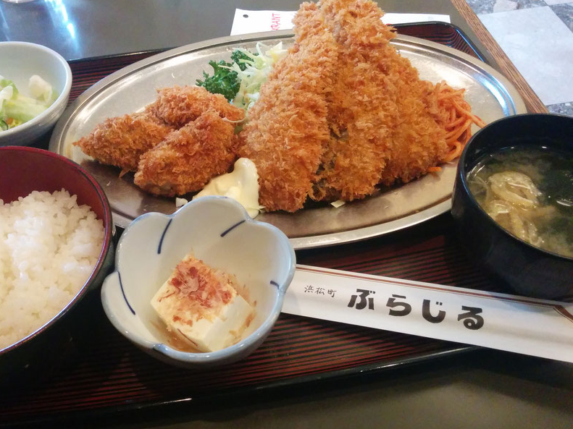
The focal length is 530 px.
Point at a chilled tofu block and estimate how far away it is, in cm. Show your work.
Location: (203, 306)
Edges: (168, 278), (241, 336)
Size in the image = √((241 − 168)² + (336 − 278)²) = 93 px
Real size ≈ 4.5 cm
Distance = focal length × real size ÷ size in the image = 530 × 4.5 ÷ 93 = 25.6 cm
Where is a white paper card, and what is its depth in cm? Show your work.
Location: (285, 21)
Edges: (233, 21), (448, 17)
Size in the image = √((448 − 233)² + (21 − 17)²) = 215 px
Real size ≈ 19.4 cm
Distance = focal length × real size ÷ size in the image = 530 × 19.4 ÷ 215 = 47.8 cm
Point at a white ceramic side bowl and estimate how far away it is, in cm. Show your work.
Location: (209, 245)
Edges: (102, 299), (292, 248)
Size in the image = √((292 − 102)² + (299 − 248)²) = 197 px
Real size ≈ 10.0 cm
Distance = focal length × real size ÷ size in the image = 530 × 10.0 ÷ 197 = 26.9 cm
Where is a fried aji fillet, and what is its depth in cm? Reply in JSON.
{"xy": [356, 99], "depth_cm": 32.1}
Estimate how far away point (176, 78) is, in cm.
39.5
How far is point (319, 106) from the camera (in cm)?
31.7
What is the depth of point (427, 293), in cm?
27.8
